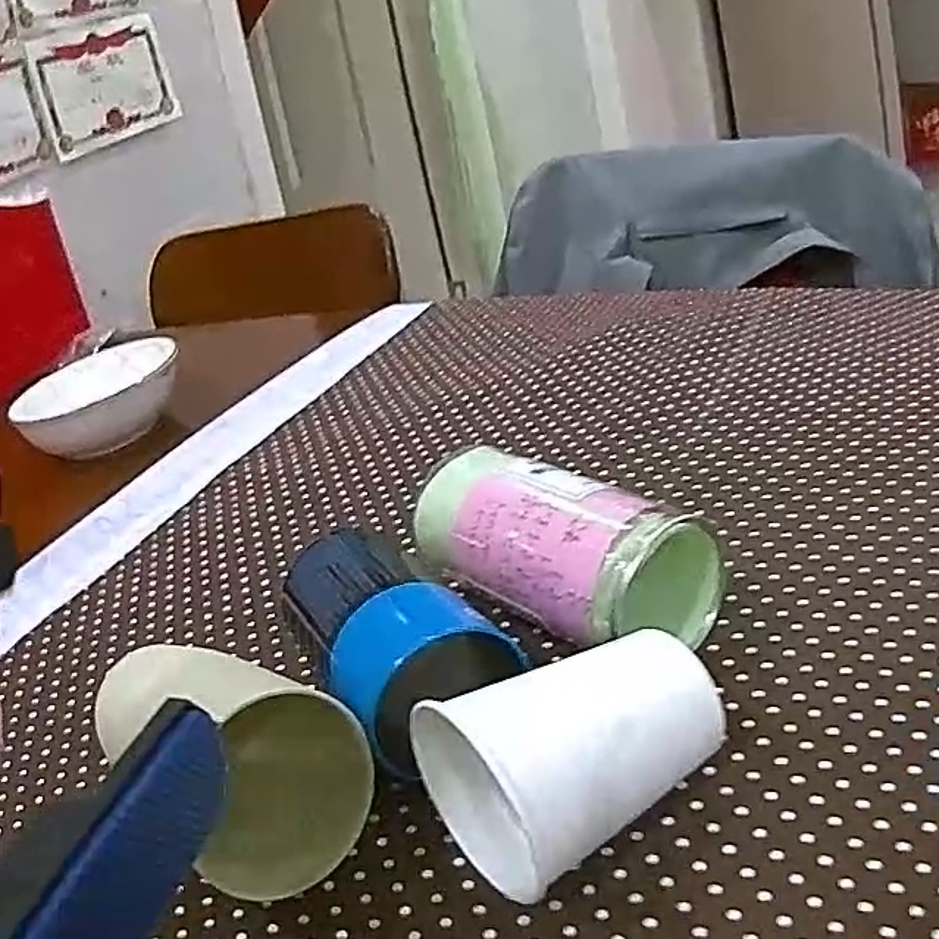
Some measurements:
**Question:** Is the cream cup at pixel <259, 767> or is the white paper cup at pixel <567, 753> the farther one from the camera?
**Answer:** The cream cup.

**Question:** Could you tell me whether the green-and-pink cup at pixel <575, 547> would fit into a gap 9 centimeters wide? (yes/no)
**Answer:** yes

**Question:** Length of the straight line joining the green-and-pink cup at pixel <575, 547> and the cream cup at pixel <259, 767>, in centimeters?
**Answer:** roughly 15.2 centimeters

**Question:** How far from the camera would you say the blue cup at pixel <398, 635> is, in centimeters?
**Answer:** It's roughly 31.3 centimeters from the lens.

